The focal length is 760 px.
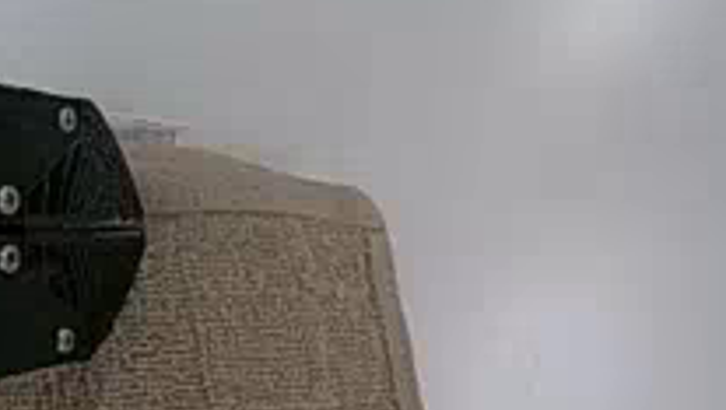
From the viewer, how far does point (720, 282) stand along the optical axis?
38.6 cm

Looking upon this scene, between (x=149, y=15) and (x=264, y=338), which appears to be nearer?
(x=264, y=338)

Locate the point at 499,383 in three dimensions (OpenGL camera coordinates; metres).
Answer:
(0.052, -0.068, -0.287)

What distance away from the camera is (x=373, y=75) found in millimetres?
325

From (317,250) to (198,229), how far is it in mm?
42

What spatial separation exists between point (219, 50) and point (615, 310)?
8.02 inches

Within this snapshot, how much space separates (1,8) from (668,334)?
30.3 centimetres

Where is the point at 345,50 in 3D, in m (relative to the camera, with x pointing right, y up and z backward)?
(-0.007, 0.065, -0.322)

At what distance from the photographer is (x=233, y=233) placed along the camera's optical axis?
0.801 ft

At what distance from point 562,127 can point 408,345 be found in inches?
6.44

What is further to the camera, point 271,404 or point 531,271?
point 531,271

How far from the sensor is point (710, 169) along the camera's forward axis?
428mm

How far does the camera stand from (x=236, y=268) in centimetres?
24.0

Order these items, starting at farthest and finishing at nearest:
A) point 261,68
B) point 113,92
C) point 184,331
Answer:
point 261,68 > point 113,92 > point 184,331

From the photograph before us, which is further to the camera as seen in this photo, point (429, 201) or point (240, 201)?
point (429, 201)

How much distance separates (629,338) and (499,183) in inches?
3.56

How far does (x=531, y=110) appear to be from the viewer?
37.0 centimetres

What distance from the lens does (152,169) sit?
0.242 metres

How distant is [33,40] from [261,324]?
0.389 ft

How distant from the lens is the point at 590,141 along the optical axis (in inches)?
15.07

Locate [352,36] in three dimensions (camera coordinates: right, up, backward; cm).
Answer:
(-0.4, 7.2, -32.8)

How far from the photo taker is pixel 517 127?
358 millimetres

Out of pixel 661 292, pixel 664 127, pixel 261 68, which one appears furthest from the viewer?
pixel 664 127
